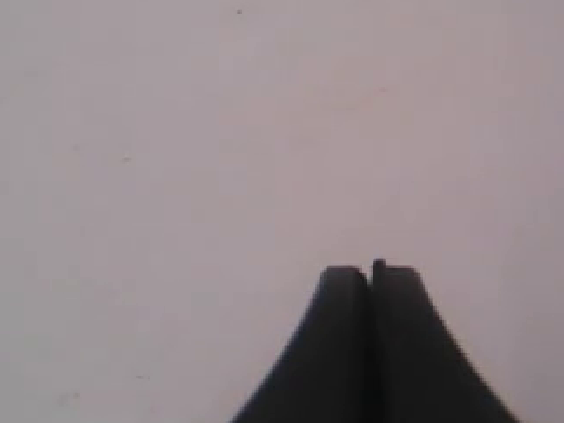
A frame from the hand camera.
Estimate how far from the lens the spot at pixel (314, 378) is. Roughly is fine. 9 cm
I'm wondering how far the spot at pixel (150, 331) is from the spot at pixel (314, 378). Roughly is fine. 16 cm
How far back from the lens is the spot at pixel (93, 112)? Roughly is fine. 30 cm
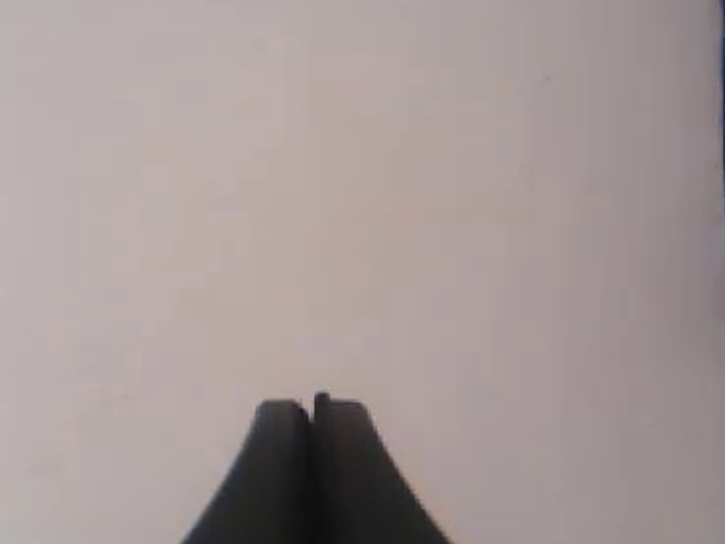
Estimate how far from the lens the spot at pixel (101, 499) is. Roughly is fine. 31 cm
I'm wondering how far the spot at pixel (515, 218) is from the spot at pixel (366, 491). Roughly is fine. 23 cm
How far back from the lens is the spot at pixel (366, 491)? Roughly is fine. 9 cm
